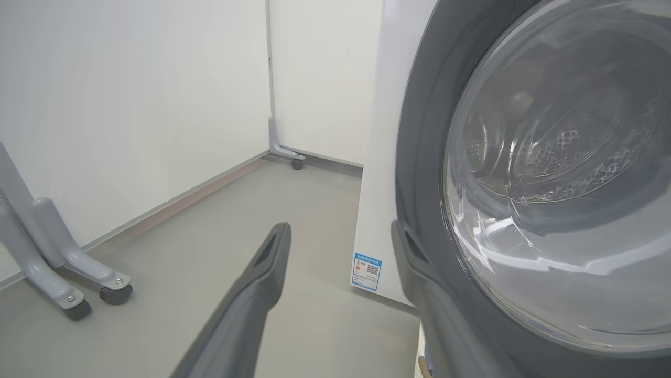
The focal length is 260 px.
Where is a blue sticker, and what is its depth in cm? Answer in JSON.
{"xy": [367, 270], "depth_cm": 56.5}
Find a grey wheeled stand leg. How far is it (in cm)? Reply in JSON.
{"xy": [68, 286], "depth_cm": 51.3}
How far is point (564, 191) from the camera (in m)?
0.372
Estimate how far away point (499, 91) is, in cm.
34.1
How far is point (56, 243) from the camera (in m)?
0.544
